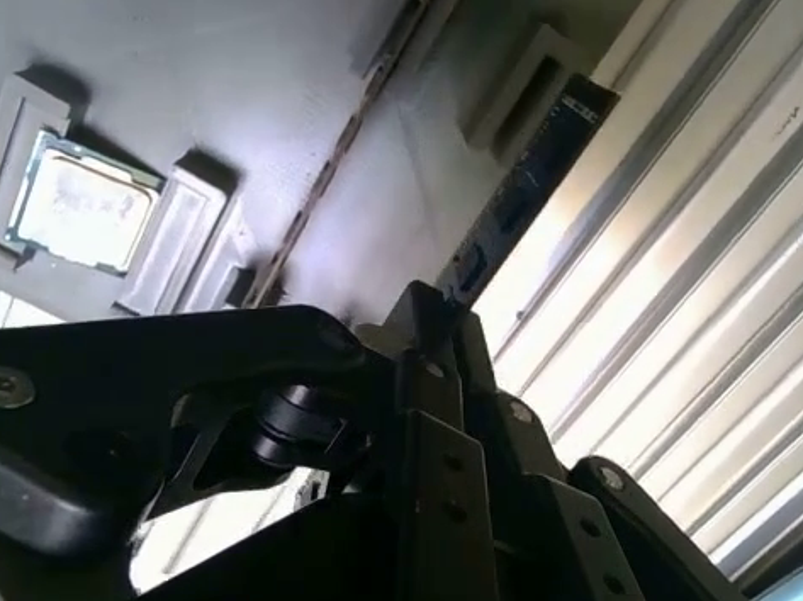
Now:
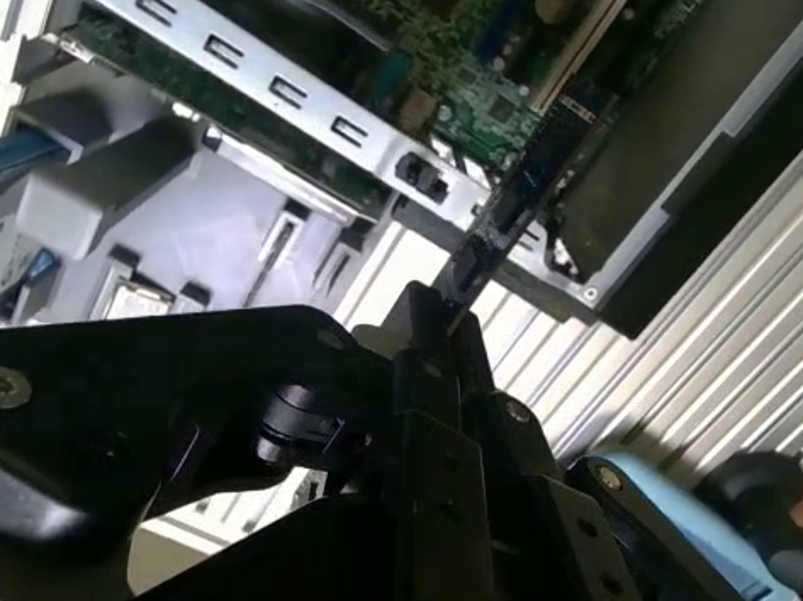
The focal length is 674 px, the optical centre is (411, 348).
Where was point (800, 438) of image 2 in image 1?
out of view
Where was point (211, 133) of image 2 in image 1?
out of view
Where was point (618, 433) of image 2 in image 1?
out of view
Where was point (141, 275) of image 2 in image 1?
[95, 132]
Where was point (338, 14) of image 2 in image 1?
out of view
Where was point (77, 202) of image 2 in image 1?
out of view
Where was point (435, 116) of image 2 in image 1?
out of view
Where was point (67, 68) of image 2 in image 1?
out of view
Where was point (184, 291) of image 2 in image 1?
[185, 162]
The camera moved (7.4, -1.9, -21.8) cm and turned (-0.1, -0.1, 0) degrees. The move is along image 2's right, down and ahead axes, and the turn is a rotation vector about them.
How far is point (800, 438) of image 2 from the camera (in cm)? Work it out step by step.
Same point in image 1: out of view, so can't triangulate
Estimated depth ~ 48.6 cm
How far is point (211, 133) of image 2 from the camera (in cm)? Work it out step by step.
Same point in image 1: out of view, so can't triangulate
Estimated depth ~ 31.0 cm
